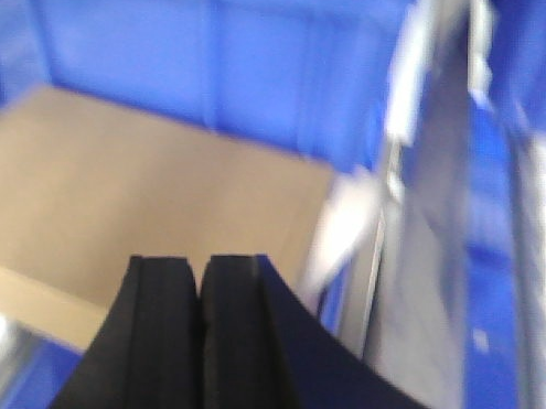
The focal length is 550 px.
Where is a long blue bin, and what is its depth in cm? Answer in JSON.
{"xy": [243, 18], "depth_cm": 31.5}
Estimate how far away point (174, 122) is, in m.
0.371
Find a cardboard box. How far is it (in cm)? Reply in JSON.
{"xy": [30, 223], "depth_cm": 30.2}
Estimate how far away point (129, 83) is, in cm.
39.0
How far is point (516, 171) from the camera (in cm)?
43.6
